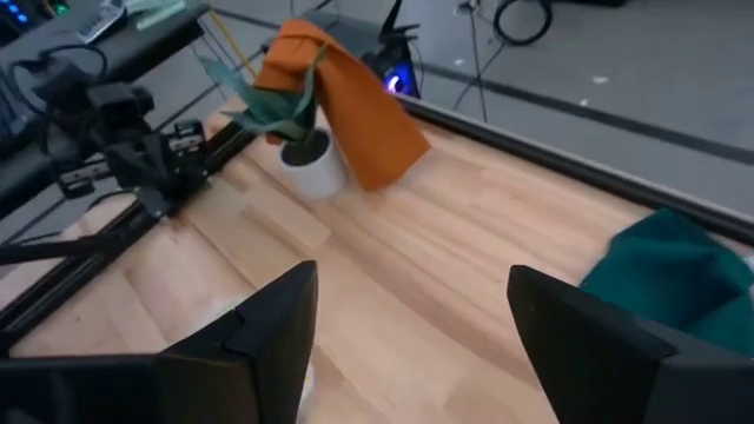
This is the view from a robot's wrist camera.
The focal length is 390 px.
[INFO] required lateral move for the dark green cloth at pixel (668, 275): right
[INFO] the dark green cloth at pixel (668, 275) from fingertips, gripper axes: right 28.7 cm; down 13.6 cm; forward 24.5 cm
